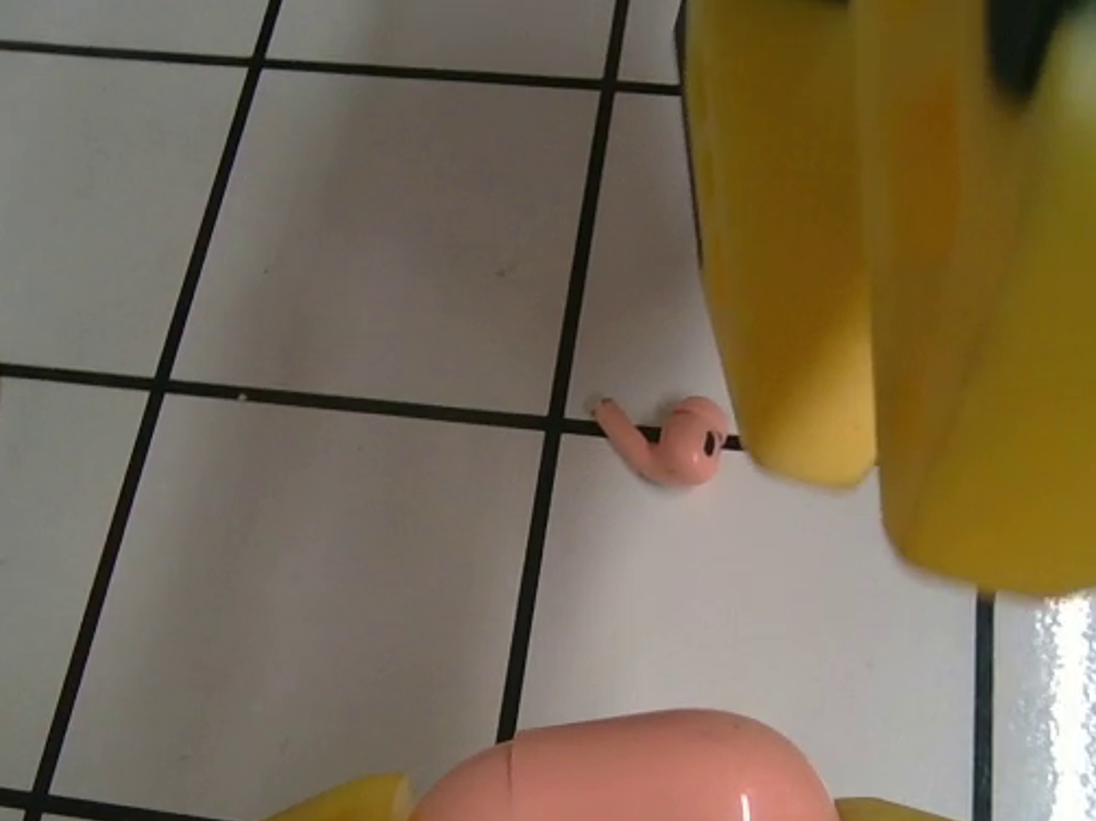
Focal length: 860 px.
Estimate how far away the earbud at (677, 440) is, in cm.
20.2
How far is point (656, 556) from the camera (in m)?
0.20
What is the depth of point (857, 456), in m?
0.11
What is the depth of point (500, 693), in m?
0.19
